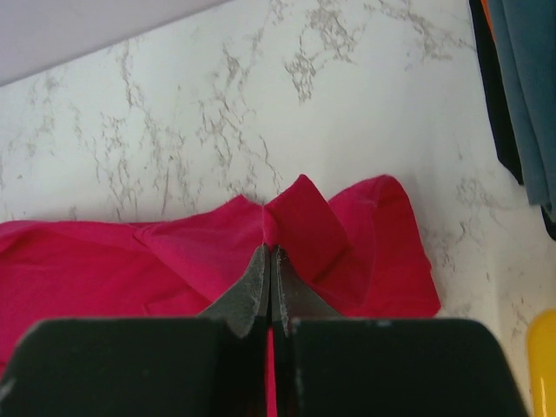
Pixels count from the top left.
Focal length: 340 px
Which is nearer to us in this shot, the point at (55, 85) or the point at (111, 122)? Answer in a sentence. Of the two, the point at (55, 85) and the point at (111, 122), the one nearest the camera is the point at (111, 122).
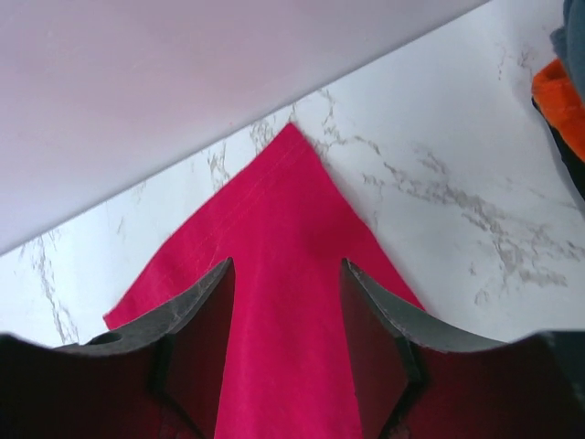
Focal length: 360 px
Which is nearer to us in this shot, the point at (473, 363) or the point at (145, 290)? Answer in a sentence. Of the two, the point at (473, 363) and the point at (145, 290), the one nearest the camera is the point at (473, 363).
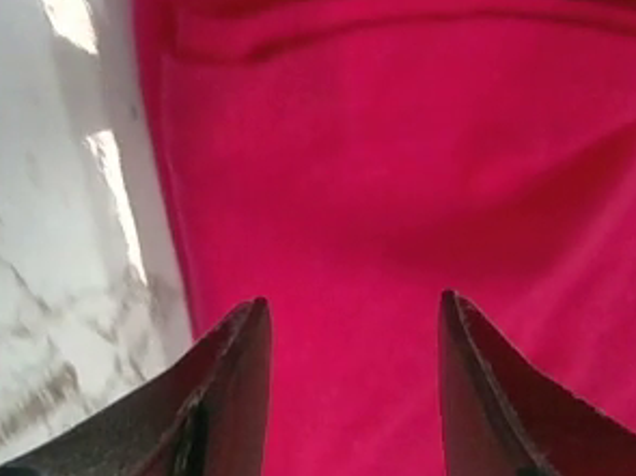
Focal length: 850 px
Which is nearer to us in this shot, the point at (29, 218) or the point at (546, 164)? Answer in a sentence. Of the two, the point at (29, 218) and the point at (546, 164), the one nearest the camera is the point at (29, 218).
